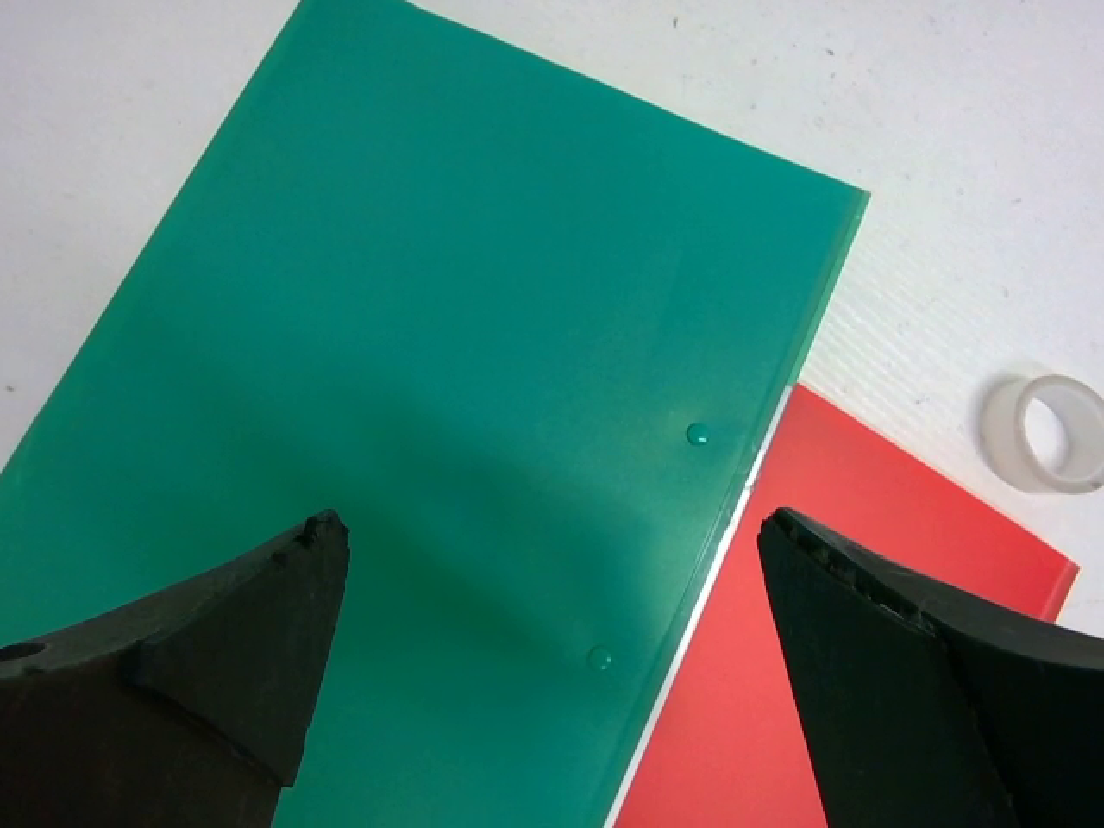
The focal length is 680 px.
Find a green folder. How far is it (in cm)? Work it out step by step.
Position in the image: (433, 345)
Opposite edges: (102, 314), (712, 569)
Apparent size = sqrt((712 - 102)**2 + (569 - 314)**2) = 661 px
Actual size ~ 23.9 cm
Depth = focal length * actual size / apparent size = 680 * 23.9 / 661 = 24.6 cm
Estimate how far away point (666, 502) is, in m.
0.241
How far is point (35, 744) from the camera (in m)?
0.060
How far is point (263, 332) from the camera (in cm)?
24.7
